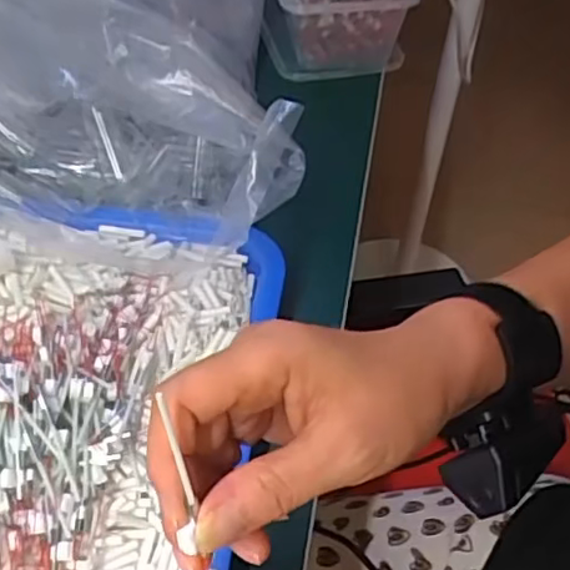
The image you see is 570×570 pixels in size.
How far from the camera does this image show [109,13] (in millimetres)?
468

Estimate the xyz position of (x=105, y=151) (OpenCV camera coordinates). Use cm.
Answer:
(-11.9, -8.6, 50.0)

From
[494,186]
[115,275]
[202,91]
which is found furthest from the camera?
[494,186]

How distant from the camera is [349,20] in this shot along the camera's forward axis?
25.97 inches

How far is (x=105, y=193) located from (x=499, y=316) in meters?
0.292

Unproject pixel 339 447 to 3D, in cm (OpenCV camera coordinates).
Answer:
(1.9, 5.6, 24.9)

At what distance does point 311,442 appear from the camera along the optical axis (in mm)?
251

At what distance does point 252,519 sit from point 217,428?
36 mm

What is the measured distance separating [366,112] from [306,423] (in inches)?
18.27

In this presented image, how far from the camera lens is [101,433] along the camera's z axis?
0.366 meters

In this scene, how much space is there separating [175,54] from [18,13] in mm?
98

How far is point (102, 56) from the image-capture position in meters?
0.499

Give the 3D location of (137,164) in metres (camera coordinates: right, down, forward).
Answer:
(-0.098, -0.078, 0.500)

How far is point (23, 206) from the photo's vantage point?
1.559 feet

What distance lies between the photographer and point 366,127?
670 millimetres

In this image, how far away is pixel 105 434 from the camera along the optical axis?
36.7cm

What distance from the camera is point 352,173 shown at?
0.671 metres

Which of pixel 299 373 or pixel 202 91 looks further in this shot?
pixel 202 91

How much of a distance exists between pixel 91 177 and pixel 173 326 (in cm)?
14.0

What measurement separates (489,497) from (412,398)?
87mm

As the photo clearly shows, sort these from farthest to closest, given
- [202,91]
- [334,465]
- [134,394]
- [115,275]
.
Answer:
1. [202,91]
2. [115,275]
3. [134,394]
4. [334,465]

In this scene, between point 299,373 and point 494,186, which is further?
point 494,186
